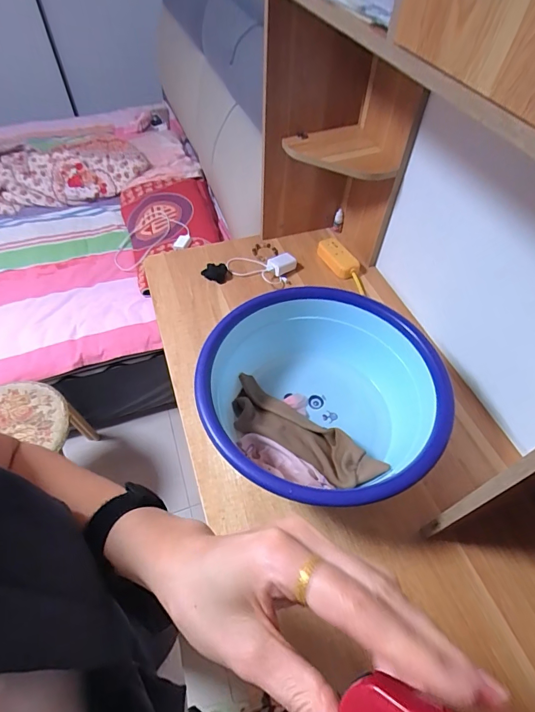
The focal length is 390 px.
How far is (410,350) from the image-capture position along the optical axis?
0.689m

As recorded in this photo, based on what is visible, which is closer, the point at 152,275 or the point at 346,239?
the point at 152,275

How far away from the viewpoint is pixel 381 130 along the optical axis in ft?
2.631

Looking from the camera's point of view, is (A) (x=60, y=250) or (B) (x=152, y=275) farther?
(A) (x=60, y=250)

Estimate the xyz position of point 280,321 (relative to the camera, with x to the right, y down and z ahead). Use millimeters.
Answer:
(24, -64, 733)

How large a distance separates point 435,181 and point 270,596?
0.854 metres

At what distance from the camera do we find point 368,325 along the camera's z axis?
71.3 centimetres

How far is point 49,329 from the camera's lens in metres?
1.271

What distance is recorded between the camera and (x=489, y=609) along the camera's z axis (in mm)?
549

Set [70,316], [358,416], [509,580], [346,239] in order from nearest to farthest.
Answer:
1. [509,580]
2. [358,416]
3. [346,239]
4. [70,316]

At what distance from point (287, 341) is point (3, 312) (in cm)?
106.5

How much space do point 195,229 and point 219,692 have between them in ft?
4.854

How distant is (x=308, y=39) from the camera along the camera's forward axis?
2.300 ft

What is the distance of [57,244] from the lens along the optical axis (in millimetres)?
1615

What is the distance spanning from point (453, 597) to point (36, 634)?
1.849ft

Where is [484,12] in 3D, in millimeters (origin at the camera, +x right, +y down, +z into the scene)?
(167, -266, 302)

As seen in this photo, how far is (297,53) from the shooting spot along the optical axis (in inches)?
28.03

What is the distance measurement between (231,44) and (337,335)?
0.954 m

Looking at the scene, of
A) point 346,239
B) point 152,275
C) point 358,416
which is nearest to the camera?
point 358,416

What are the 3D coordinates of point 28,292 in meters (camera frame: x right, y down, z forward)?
(-0.911, -0.241, 1.487)

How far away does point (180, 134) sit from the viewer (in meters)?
2.200

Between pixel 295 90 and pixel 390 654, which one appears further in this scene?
pixel 295 90

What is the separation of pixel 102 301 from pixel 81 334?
0.504 ft
